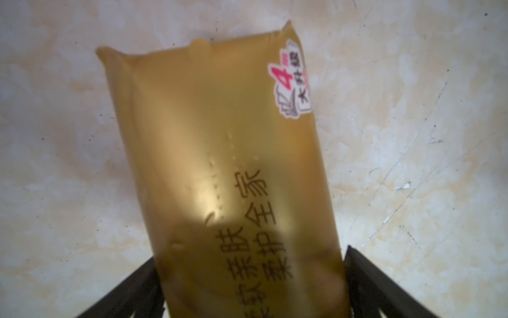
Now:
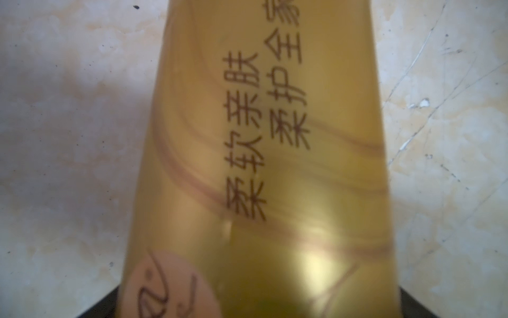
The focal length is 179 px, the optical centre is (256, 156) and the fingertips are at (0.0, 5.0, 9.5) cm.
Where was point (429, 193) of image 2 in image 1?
[396, 252]
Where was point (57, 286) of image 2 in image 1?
out of view
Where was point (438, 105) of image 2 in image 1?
[416, 187]
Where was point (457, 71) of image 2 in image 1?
[434, 159]
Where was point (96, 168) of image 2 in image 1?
[125, 251]
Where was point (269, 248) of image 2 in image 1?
out of view
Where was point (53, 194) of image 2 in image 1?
[83, 278]
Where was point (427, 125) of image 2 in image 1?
[405, 203]
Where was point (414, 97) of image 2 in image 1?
[401, 180]
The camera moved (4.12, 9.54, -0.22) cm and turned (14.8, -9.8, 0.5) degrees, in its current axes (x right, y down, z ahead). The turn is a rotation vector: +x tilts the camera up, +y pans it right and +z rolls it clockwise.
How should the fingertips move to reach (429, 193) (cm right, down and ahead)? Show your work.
In image 1: (396, 252)
Lens distortion: small
Without the rotation = (396, 252) rotated by (-14.8, 9.8, -0.5) degrees = (500, 352)
Disparity in y = 352 − 193 = 159 px
Pixels from centre = 352 − 156 = 196 px
Depth = (focal length × move down − pixels from centre × move ahead) ÷ disparity = (179 × 9.54 − 196 × (-0.22)) ÷ 159 = (1707.66 − (-43.12)) ÷ 159 = 1750.78 ÷ 159 = 11.0 cm
Right of the camera ≈ 10.7 cm
Down from the camera ≈ 2.1 cm
From the fingertips = (right, down, depth) − fingertips = (10.7, 2.1, 11.0) − (0.0, 5.0, 9.5) = (10.7, -2.9, 1.5) cm
If I closed now, would that point be between the fingertips? no
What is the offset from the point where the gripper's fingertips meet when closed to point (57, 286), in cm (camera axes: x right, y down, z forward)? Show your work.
In image 1: out of view, so can't triangulate
Depth ≈ 11.9 cm
Right of the camera ≈ -13.3 cm
Down from the camera ≈ 8.1 cm
From the fingertips = (right, down, depth) − fingertips = (-13.3, 8.1, 11.9) − (0.0, 5.0, 9.5) = (-13.3, 3.1, 2.4) cm
If I closed now, would that point be between the fingertips? no
